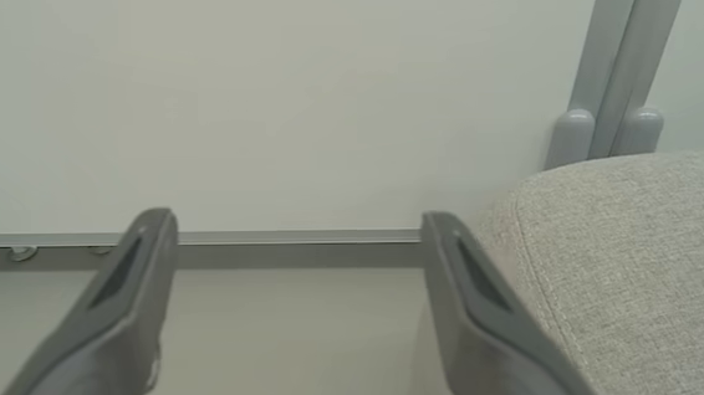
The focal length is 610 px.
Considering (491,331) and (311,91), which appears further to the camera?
(311,91)

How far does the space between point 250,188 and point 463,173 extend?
0.237 metres

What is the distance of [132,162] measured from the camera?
0.652 m

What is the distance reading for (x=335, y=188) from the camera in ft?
2.274

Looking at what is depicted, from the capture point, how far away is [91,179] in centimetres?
66.0

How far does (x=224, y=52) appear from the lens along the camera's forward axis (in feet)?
1.924

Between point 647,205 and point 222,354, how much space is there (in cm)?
47.6

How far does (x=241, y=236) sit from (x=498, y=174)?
0.989ft

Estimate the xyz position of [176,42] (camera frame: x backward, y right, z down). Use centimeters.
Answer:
(-57.6, -17.1, -15.1)

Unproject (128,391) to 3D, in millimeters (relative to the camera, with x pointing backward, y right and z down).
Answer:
(-83, -31, 27)

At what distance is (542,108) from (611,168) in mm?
279

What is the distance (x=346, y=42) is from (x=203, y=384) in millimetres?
383

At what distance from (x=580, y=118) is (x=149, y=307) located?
0.626 meters

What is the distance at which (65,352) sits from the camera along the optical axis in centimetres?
7.5

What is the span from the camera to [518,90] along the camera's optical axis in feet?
2.093

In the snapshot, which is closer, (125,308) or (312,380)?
(125,308)

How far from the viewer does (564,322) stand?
0.984 ft

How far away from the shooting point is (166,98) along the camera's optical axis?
1.998 feet

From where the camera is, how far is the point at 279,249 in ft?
2.662

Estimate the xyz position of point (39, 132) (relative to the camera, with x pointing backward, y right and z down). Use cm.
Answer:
(-61.9, -33.6, -7.0)

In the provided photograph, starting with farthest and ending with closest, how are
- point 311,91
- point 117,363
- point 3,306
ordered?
point 3,306 > point 311,91 > point 117,363

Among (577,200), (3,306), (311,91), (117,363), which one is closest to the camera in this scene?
(117,363)

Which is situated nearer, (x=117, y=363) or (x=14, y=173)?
(x=117, y=363)
